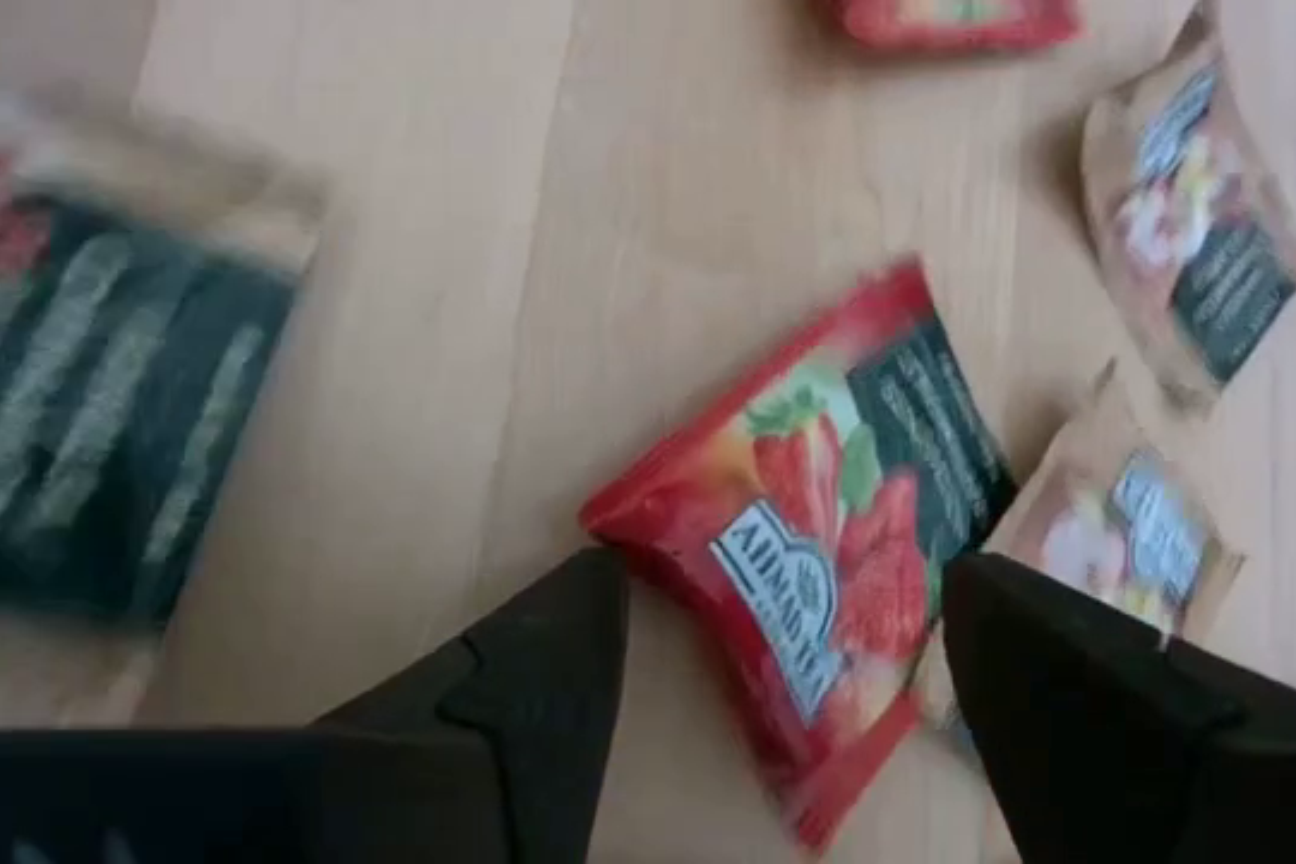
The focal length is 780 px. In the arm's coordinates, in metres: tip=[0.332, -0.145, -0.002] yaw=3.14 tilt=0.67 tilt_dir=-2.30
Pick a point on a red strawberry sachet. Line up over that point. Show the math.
Red strawberry sachet: at (822, 541)
Spot straight below the gripper: (782, 567)
Gap right in the picture ≈ 0.005 m
Gap up in the picture ≈ 0.004 m
Picture right, in the arm's axes = (cos(yaw), sin(yaw)) = (cos(3.14), sin(3.14)) = (-1.000, 0.002)
Picture up, in the arm's axes = (-sin(yaw), cos(yaw)) = (-0.002, -1.000)
Move = gap right * picture right + gap up * picture up = 0.005 * (-1.000, 0.002) + 0.004 * (-0.002, -1.000) = (-0.005, -0.004) m
Goal = tip + move = (0.332, -0.145) + (-0.005, -0.004) = (0.327, -0.149) m
Distance to move = sqrt((-0.005)^2 + (-0.004)^2) = 0.006 m
Lined up already (within 0.02 m)? 0.006 < 0.02, so yes
